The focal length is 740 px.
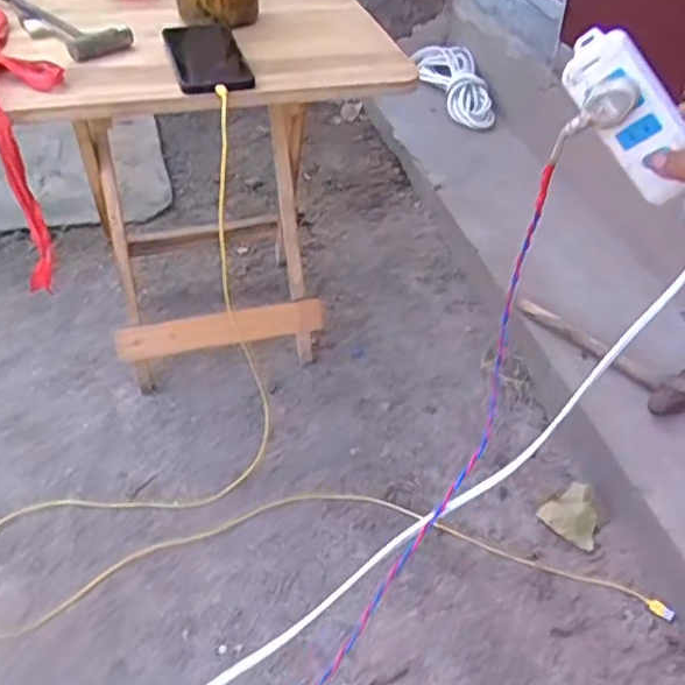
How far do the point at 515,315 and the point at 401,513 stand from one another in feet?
1.260

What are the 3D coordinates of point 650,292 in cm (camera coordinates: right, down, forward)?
(50.5, -8.1, 118.7)

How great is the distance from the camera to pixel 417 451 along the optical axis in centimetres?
106.2

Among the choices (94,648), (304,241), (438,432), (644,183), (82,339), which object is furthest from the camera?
(304,241)

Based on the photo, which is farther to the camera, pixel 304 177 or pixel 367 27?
pixel 304 177

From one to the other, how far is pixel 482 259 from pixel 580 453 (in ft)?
1.373

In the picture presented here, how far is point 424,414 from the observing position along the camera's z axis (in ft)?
3.642

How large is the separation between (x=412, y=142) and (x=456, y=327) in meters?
0.523

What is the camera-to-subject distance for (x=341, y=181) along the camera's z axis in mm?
1618

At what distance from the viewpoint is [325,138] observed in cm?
176.0

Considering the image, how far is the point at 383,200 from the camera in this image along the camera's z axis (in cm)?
155.9

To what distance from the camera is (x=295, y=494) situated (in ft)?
3.215

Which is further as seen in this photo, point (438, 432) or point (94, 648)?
point (438, 432)

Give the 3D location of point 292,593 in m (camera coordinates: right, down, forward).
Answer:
(-0.058, 0.297, 0.884)

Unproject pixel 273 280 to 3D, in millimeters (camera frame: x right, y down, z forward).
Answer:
(-121, -110, 1311)

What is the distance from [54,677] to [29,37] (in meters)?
0.722

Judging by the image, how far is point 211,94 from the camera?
76.0 centimetres

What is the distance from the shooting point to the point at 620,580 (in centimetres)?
90.2

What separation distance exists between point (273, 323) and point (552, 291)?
46.1 cm

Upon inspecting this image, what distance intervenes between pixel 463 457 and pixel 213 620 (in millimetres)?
399

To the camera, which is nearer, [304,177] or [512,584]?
[512,584]

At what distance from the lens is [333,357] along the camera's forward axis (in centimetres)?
118.5

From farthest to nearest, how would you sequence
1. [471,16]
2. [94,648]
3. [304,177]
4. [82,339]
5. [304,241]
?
[471,16] > [304,177] > [304,241] > [82,339] > [94,648]
